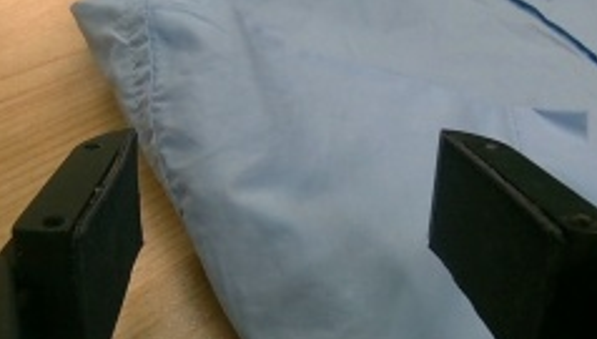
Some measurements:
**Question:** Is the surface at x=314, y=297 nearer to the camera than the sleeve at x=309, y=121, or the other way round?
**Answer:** the surface at x=314, y=297

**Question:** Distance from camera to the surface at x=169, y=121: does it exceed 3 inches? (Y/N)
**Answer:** Y

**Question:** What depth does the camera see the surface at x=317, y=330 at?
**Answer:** 96 millimeters

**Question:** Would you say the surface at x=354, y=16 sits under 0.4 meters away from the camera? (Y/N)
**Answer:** Y

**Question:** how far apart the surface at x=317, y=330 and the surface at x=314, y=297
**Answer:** 6 millimeters

